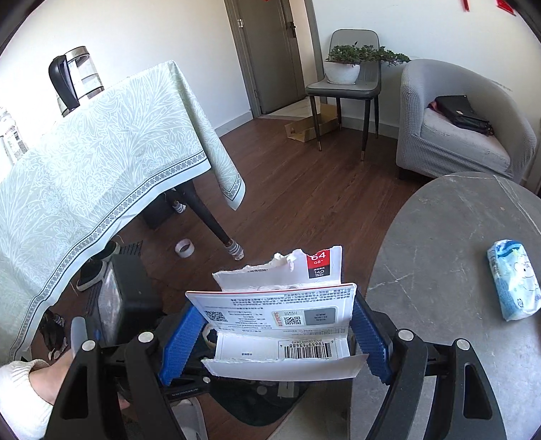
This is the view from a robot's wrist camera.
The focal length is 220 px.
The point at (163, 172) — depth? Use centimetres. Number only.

44.2

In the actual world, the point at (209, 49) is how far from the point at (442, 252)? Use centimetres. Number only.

214.5

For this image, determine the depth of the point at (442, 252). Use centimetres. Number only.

14.4

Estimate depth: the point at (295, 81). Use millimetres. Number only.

2248

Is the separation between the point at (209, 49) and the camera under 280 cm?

Yes

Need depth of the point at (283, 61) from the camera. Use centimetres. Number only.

200.8

